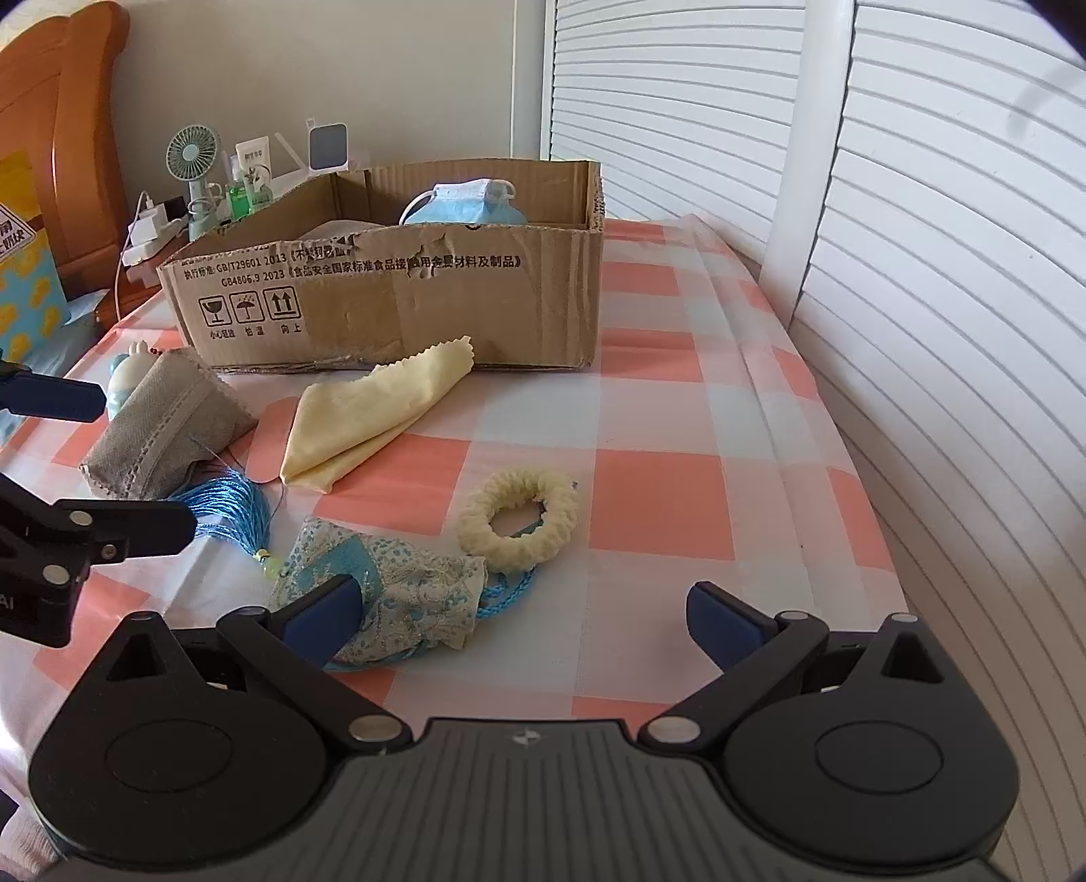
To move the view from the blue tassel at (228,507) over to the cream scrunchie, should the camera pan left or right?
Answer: right
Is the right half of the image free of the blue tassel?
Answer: yes
